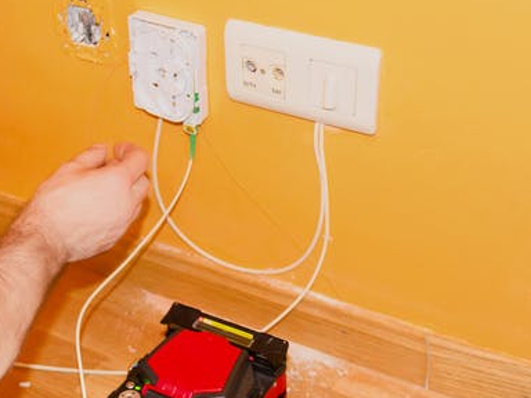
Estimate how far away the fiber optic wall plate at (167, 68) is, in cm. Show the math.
Edges: (166, 16), (169, 122)
Actual size ≈ 11.0 cm
Size in the image = sqrt((169 - 166)^2 + (122 - 16)^2) = 106 px
Focal length ≈ 930 px
Depth = focal length * actual size / size in the image = 930 * 11.0 / 106 = 96.5 cm
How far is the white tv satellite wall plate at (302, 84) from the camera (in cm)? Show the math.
Edges: (224, 58), (379, 89)
Actual size ≈ 15.1 cm
Size in the image = sqrt((379 - 224)^2 + (89 - 58)^2) = 158 px
Depth = focal length * actual size / size in the image = 930 * 15.1 / 158 = 88.9 cm
